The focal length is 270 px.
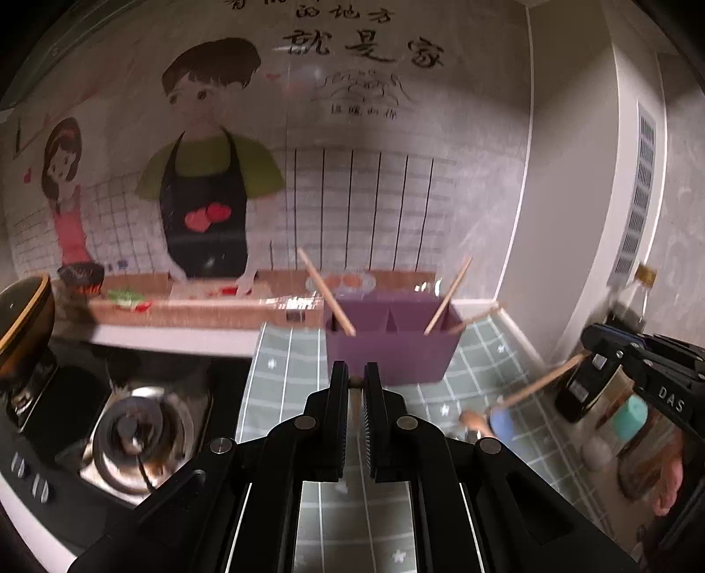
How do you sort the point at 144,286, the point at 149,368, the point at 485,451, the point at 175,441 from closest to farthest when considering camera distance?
the point at 485,451 → the point at 175,441 → the point at 149,368 → the point at 144,286

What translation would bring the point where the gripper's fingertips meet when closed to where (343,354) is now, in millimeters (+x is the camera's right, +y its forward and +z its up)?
(-12, 213, -38)

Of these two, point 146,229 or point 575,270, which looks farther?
point 146,229

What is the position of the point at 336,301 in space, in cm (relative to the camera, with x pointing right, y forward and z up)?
(-2.5, 38.8, -0.5)

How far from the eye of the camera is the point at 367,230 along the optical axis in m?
0.416

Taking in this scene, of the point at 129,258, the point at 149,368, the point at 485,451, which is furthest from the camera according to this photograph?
the point at 129,258

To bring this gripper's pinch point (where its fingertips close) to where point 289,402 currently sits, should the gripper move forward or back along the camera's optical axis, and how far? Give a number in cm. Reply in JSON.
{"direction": "forward", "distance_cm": 21.8}

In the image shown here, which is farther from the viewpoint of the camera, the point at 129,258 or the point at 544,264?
the point at 129,258

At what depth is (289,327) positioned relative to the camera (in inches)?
18.85

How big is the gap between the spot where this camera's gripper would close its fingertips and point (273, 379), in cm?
28.5

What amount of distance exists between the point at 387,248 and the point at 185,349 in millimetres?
399

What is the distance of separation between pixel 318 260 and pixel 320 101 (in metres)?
0.252

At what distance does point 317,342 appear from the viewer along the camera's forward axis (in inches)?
18.07

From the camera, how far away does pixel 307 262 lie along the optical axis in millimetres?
389

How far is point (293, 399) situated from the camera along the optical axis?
0.354 meters

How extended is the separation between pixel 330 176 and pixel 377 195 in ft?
0.248

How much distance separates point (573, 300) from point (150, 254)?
2.296ft

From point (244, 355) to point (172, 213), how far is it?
26.9cm

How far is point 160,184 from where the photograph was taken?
33.0 cm

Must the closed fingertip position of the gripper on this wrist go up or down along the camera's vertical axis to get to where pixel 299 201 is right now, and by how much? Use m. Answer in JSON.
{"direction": "up", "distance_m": 0.178}

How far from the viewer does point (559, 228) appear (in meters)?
0.314

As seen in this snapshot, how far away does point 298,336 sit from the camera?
18.33 inches

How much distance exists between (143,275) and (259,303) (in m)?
0.252

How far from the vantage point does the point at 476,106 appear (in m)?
0.313

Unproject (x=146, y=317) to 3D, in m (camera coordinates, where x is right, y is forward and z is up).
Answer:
(-0.426, 0.439, -0.041)

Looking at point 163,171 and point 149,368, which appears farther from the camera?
point 149,368

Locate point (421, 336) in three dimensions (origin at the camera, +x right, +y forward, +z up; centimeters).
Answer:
(8.6, 33.6, -5.0)
